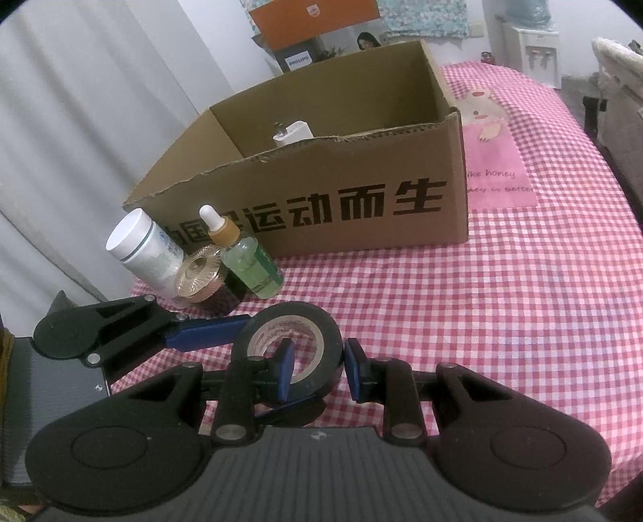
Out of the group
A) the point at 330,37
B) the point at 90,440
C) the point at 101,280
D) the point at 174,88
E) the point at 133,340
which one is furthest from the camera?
the point at 174,88

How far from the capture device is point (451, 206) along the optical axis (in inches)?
7.45

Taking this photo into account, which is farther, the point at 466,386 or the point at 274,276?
the point at 274,276

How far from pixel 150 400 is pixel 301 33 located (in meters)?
1.249

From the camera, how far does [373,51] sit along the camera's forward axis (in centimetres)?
27.8

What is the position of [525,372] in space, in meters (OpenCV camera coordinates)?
(0.128, 0.061, 0.147)

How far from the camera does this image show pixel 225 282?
0.848 ft

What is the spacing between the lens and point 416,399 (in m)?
0.073

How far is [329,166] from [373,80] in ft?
0.721

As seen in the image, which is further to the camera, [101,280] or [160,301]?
[101,280]

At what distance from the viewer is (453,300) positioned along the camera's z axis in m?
0.196

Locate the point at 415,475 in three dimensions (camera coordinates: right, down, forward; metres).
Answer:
(0.017, 0.035, 0.042)

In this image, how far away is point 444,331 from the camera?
0.609ft

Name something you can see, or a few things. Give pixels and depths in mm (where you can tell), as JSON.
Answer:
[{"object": "white plug adapter", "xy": [291, 135]}, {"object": "open cardboard box", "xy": [342, 201], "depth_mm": 207}, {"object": "green dropper bottle", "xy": [245, 261], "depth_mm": 230}, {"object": "gold ribbed lid", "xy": [199, 271], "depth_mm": 255}, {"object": "worktop", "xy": [502, 321], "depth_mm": 171}, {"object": "white bottle", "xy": [141, 249], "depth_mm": 242}]

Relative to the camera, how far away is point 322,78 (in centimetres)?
32.3

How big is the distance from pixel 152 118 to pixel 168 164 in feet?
3.736

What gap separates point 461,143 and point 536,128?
0.692ft

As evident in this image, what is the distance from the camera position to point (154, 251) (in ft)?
0.830
